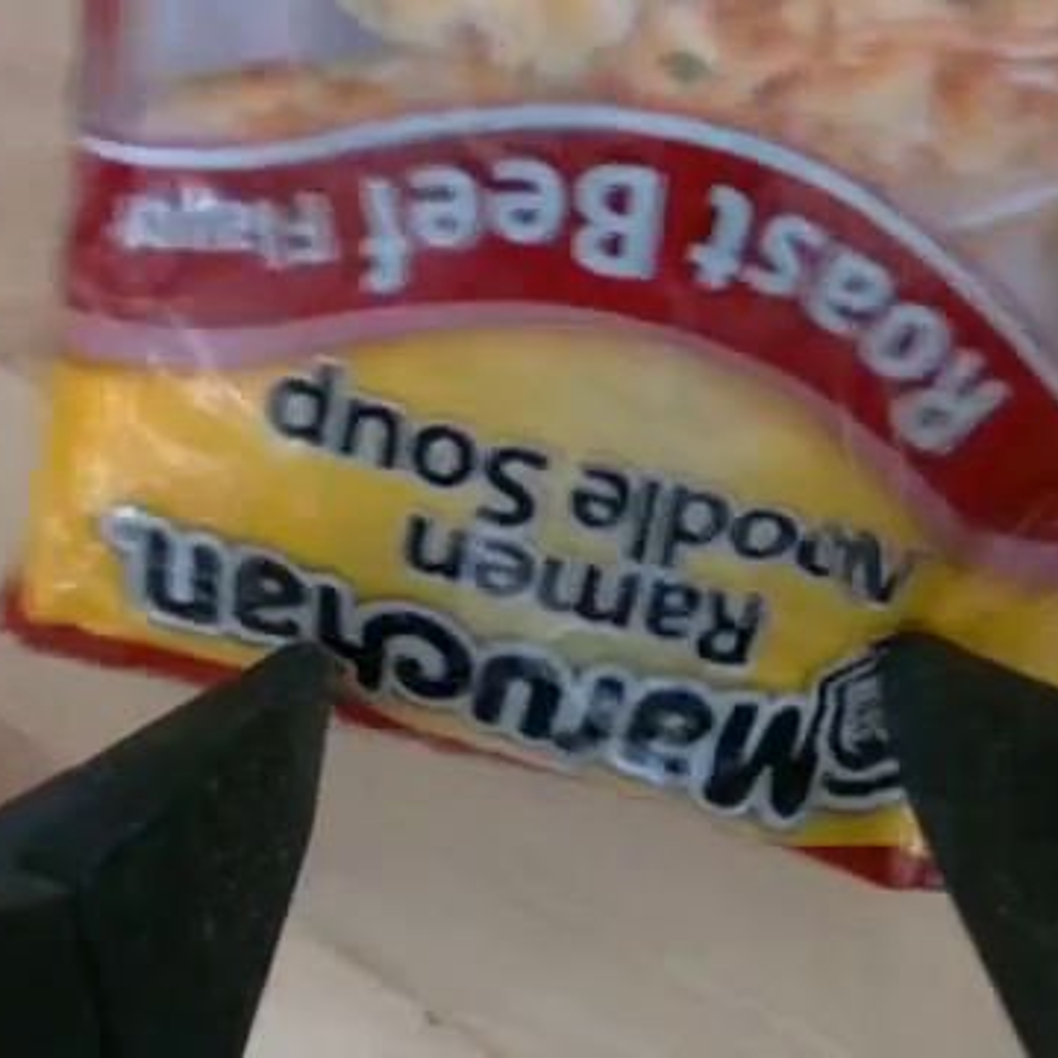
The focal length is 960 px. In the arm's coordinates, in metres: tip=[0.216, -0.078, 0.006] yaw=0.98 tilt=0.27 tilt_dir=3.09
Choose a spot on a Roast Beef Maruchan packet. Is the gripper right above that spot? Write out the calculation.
Roast Beef Maruchan packet: pixel (668, 442)
Going straight down, the gripper lands at: (618, 688)
Error right in the image ≈ 0.005 m
Error up in the image ≈ 0.029 m
Image right, in the arm's axes = (cos(yaw), sin(yaw)) = (cos(0.98), sin(0.98)) = (0.557, 0.830)
Image up, in the arm's axes = (-sin(yaw), cos(yaw)) = (-0.830, 0.557)
Move = error right × image right + error up × image up = 0.005 × (0.557, 0.830) + 0.029 × (-0.830, 0.557) = (-0.021, 0.020) m
Target = tip + move = (0.216, -0.078) + (-0.021, 0.020) = (0.195, -0.058) m
Length of the move = √((-0.021)² + 0.020²) = 0.029 m
Lined up (within 0.02 m)? 0.029 ≥ 0.02, so no
